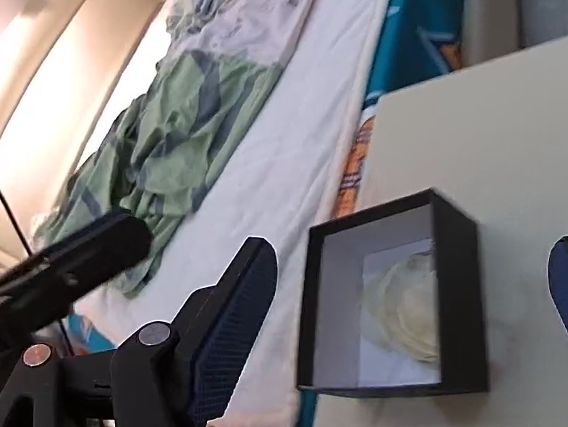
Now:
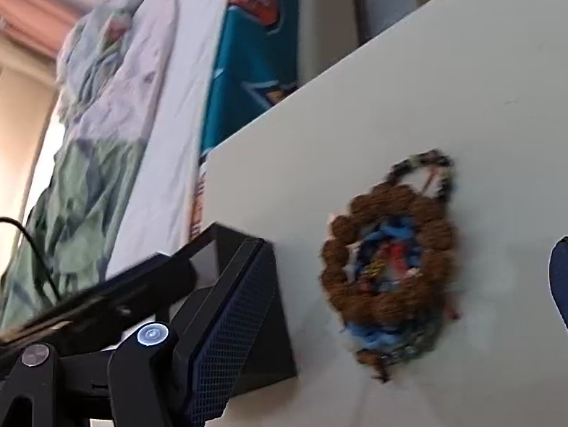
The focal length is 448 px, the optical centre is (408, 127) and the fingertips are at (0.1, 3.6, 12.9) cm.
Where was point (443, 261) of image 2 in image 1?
out of view
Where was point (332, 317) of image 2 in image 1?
[559, 330]
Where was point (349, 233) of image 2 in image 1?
out of view
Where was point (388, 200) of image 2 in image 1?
out of view
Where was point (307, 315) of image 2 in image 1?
[520, 323]
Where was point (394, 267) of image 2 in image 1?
out of view
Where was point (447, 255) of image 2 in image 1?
out of view
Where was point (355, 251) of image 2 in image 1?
out of view
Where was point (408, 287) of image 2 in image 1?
out of view
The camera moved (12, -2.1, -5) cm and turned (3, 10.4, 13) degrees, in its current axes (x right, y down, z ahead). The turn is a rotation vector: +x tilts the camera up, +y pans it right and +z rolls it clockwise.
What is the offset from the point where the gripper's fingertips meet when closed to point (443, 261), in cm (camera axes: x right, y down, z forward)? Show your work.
Match in image 1: out of view, so can't triangulate
Depth by eye ≈ 23.1 cm
Right of the camera ≈ 1.9 cm
Down from the camera ≈ 7.1 cm
From the fingertips = (right, down, depth) - fingertips = (1.9, 7.1, 23.1) - (0.1, 3.6, 12.9) = (1.8, 3.5, 10.2) cm
Would the fingertips close on that exact spot? no
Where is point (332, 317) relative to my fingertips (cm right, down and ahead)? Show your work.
Match in image 1: (559, 330)
Lens distortion: too large to triangulate
Depth by eye ≈ 28.1 cm
Right of the camera ≈ -5.2 cm
Down from the camera ≈ 12.8 cm
From the fingertips = (right, down, depth) - fingertips = (-5.2, 12.8, 28.1) - (0.1, 3.6, 12.9) = (-5.3, 9.2, 15.2) cm
Would the fingertips close on that exact spot? no
